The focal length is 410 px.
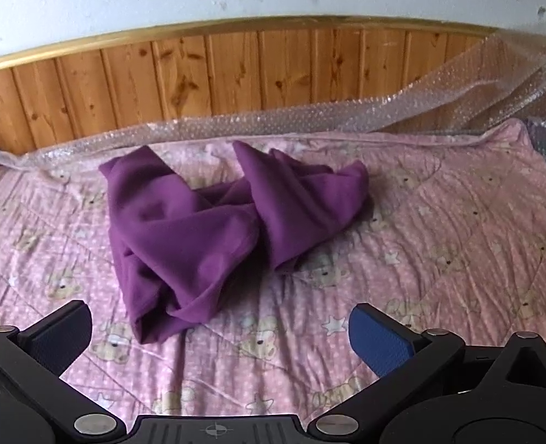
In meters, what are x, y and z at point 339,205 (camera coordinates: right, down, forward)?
(0.092, -0.022, 0.555)

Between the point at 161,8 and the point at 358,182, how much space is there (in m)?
0.419

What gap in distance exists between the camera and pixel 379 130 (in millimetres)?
721

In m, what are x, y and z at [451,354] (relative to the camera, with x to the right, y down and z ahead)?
(0.041, 0.029, 0.083)

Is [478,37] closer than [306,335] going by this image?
No

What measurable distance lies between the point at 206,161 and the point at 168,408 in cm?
44.2

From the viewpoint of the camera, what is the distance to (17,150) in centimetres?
68.8

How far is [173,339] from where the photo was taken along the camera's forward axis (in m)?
0.401

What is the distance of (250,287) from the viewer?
18.12 inches

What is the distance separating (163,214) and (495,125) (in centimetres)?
65.0

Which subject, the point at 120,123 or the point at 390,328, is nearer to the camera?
the point at 390,328

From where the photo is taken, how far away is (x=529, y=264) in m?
0.471

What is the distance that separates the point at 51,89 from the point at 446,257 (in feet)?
2.280

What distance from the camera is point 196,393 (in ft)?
1.158

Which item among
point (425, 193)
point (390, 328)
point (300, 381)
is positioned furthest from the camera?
point (425, 193)

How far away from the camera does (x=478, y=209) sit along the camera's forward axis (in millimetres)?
573

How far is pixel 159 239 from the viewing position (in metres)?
0.441

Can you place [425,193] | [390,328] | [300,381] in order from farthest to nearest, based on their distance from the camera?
[425,193]
[300,381]
[390,328]

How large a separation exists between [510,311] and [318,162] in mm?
388

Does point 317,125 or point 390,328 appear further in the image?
point 317,125

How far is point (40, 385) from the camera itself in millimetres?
63

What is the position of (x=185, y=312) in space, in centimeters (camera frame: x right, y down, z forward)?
(-8.9, 9.4, 41.0)

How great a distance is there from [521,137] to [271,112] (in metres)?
0.509
